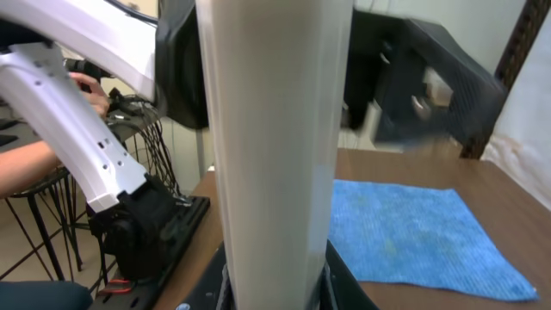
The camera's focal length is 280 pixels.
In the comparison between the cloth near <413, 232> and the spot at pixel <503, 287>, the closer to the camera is the spot at pixel <503, 287>.
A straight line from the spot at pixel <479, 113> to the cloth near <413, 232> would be 20.7 inches long.
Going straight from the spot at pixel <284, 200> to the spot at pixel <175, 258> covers 16.9 inches.
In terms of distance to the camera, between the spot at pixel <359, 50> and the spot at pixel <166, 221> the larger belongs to the spot at pixel <166, 221>.
